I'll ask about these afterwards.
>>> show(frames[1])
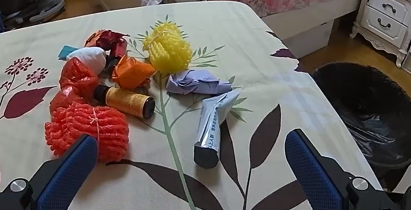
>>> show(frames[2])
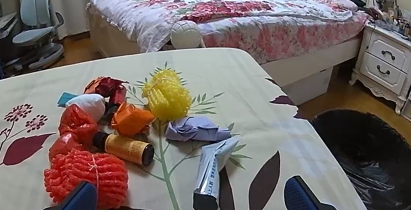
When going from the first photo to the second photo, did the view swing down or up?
Up.
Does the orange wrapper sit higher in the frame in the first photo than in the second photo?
Yes.
